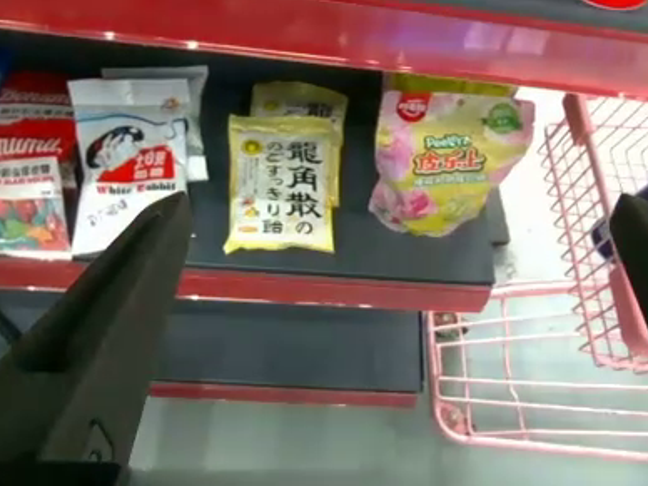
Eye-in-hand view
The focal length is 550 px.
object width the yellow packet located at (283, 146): 11.9 cm
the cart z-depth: 113.5 cm
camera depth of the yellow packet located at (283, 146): 70.2 cm
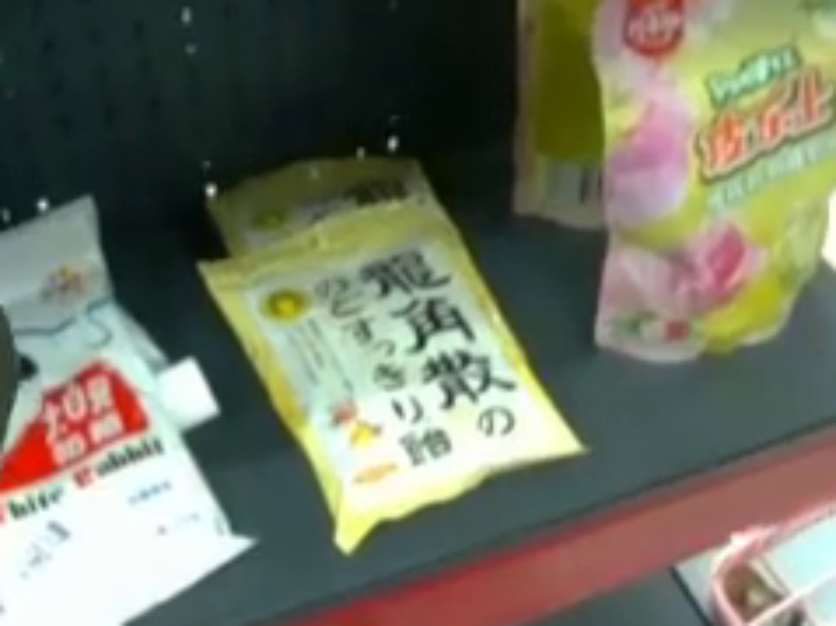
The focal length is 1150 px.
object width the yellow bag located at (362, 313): 12.7 cm
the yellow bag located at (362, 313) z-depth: 59.1 cm
